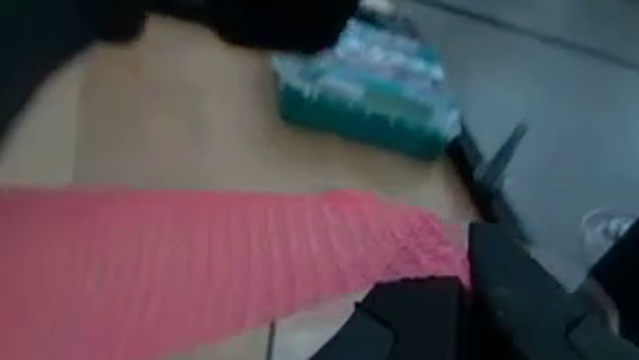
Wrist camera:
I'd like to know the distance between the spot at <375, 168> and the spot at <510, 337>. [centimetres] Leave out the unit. 47.3
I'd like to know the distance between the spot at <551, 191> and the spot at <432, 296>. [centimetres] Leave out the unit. 235.5
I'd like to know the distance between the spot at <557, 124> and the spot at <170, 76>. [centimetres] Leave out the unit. 242.5
